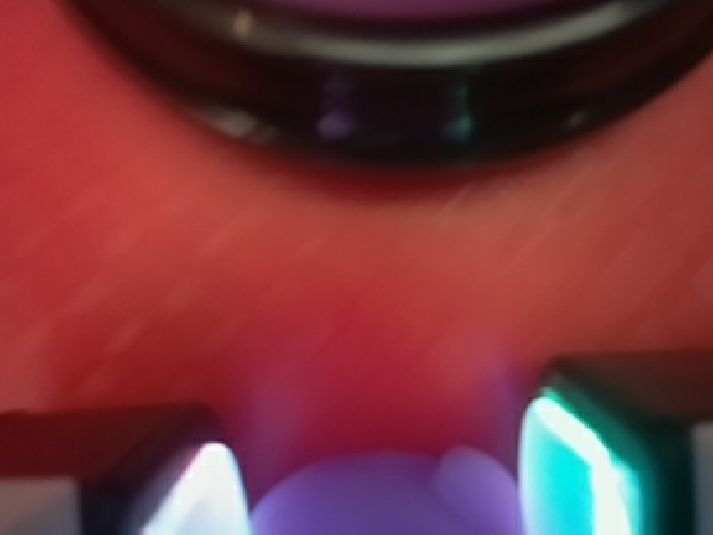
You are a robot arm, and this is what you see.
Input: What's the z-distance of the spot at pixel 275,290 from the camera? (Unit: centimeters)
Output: approx. 7.0 centimeters
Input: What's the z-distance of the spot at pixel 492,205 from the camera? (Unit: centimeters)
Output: approx. 6.8 centimeters
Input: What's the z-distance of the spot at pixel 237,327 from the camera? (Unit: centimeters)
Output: approx. 7.0 centimeters
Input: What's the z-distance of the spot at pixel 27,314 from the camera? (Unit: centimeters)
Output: approx. 7.2 centimeters
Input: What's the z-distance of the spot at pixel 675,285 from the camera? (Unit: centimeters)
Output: approx. 6.6 centimeters
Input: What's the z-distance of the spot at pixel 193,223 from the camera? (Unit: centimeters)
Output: approx. 7.0 centimeters
